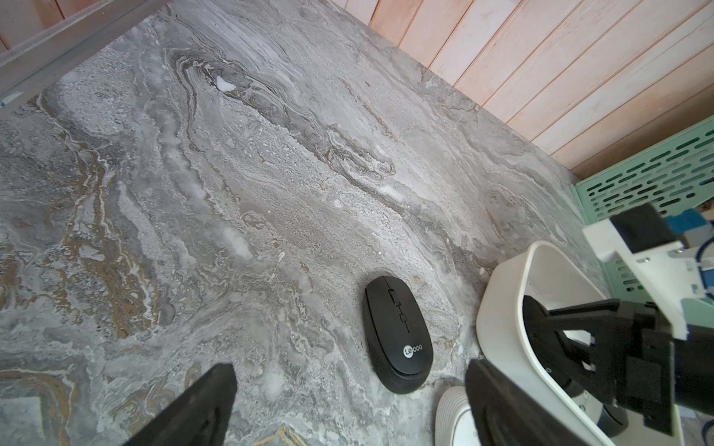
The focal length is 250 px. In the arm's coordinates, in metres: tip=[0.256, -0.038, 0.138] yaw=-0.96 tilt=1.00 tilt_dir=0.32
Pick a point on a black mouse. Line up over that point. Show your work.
Black mouse: at (400, 347)
Spot straight below the gripper: (287, 367)
Offset right in the picture ≈ 0.086 m
Offset up in the picture ≈ 0.013 m
Picture right, in the arm's axes = (cos(yaw), sin(yaw)) = (cos(-0.96), sin(-0.96)) = (0.574, -0.819)
Picture up, in the arm's axes = (-sin(yaw), cos(yaw)) = (0.819, 0.574)
Move = offset right × picture right + offset up × picture up = 0.086 × (0.574, -0.819) + 0.013 × (0.819, 0.574) = (0.060, -0.063) m
Goal = tip + move = (0.256, -0.038) + (0.060, -0.063) = (0.316, -0.101) m
Distance to move = √(0.060² + (-0.063)²) = 0.087 m
Lined up already (within 0.02 m)? 0.087 ≥ 0.02, so no
